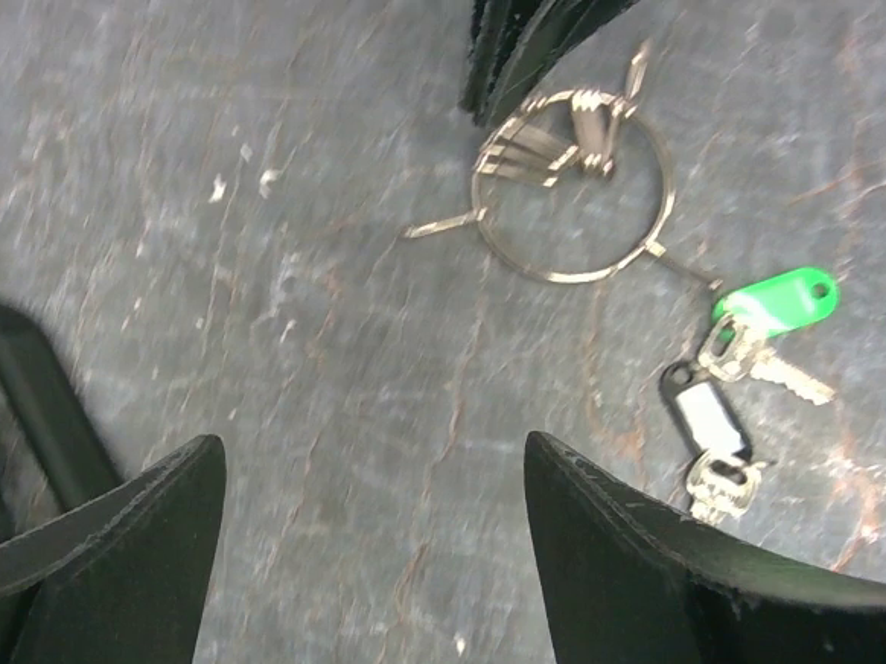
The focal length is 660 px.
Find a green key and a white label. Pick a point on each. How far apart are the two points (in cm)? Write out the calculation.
Green key: pixel (784, 303), depth ≈ 26.2 cm
White label: pixel (717, 437), depth ≈ 25.9 cm
Offset in the image plane ≈ 6.0 cm
Depth offset = 26.2 − 25.9 = 0.3 cm
Straight-line distance = √(offset in the image plane² + depth offset²) = √(6.0² + 0.3²) = 6.0 cm
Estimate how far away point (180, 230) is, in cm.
31.0
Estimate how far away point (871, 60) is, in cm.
27.6
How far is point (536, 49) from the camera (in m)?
0.173
